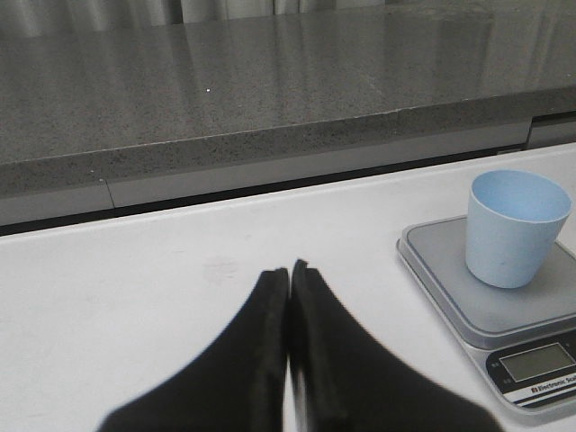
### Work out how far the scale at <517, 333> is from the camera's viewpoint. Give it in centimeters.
34.8

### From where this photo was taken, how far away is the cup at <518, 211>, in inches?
15.4

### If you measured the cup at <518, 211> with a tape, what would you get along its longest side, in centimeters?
10.0

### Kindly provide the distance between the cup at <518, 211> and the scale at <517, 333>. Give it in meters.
0.106

